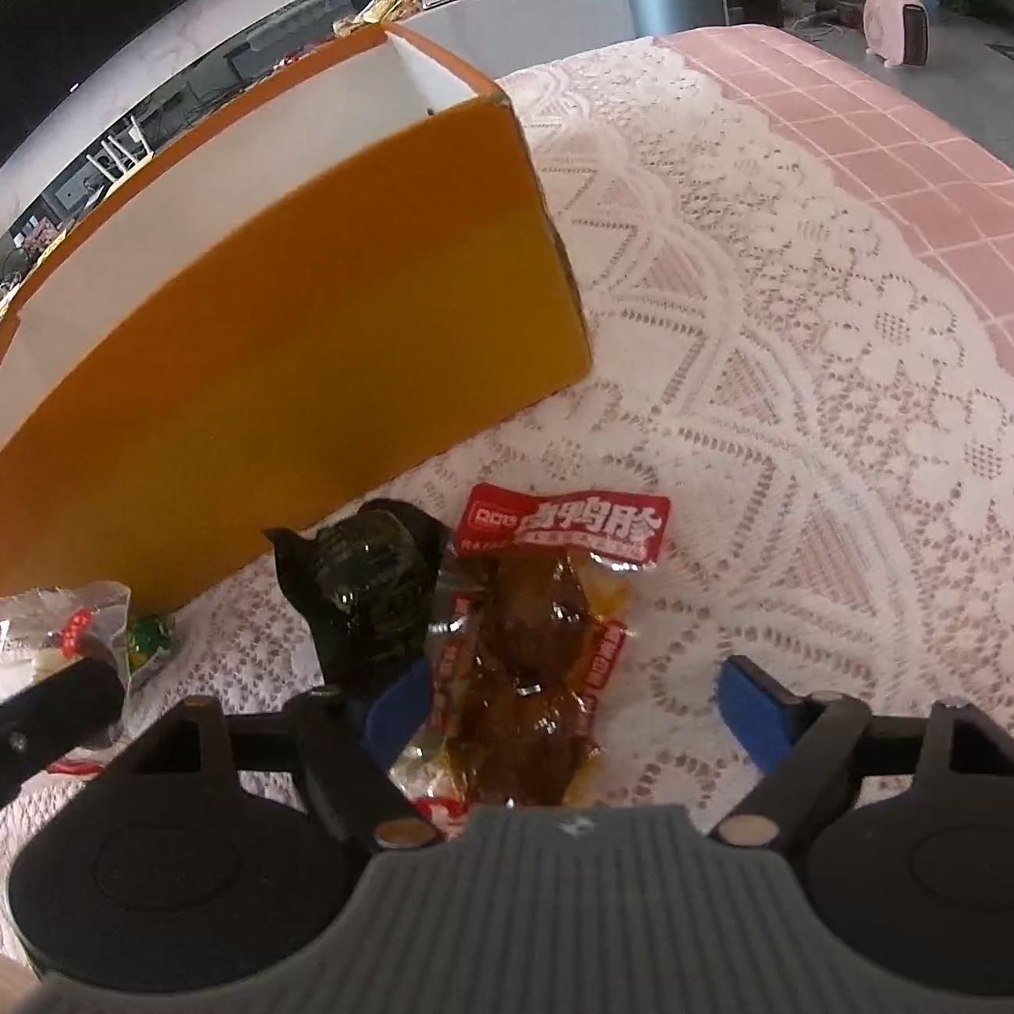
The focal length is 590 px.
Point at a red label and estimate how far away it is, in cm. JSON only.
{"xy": [615, 526], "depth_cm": 17.1}
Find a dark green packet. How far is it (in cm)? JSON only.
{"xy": [359, 583], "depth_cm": 15.9}
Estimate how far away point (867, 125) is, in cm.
25.7
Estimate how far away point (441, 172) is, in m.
0.122
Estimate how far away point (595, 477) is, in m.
0.192
